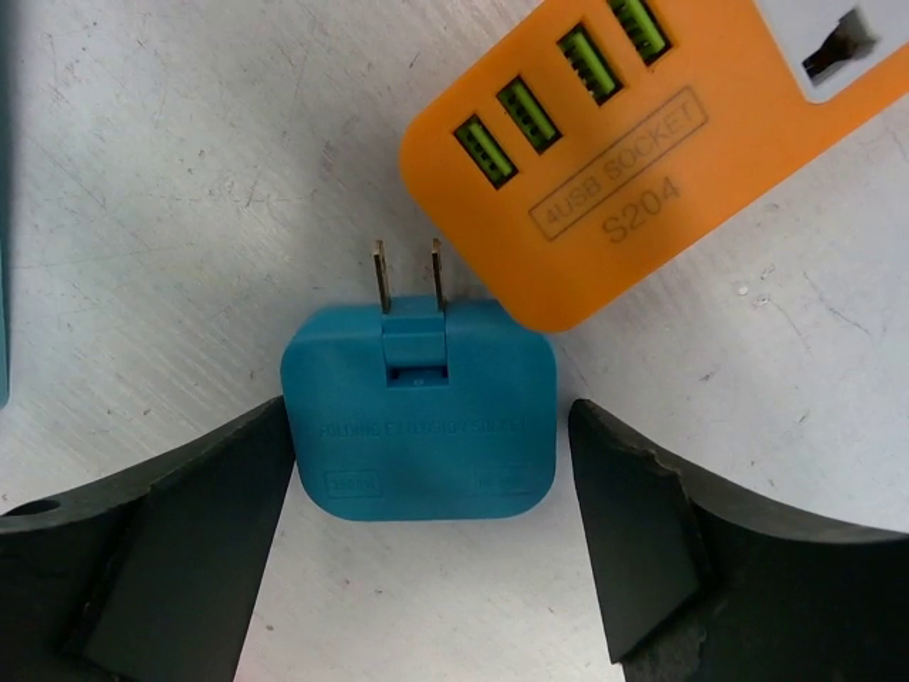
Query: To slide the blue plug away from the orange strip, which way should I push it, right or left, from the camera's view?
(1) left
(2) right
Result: (1) left
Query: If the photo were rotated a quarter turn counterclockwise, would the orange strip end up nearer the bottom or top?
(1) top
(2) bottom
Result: (1) top
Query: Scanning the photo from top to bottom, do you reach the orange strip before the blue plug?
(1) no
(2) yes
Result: (2) yes
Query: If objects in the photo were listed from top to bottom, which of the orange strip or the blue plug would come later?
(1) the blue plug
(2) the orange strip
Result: (1) the blue plug
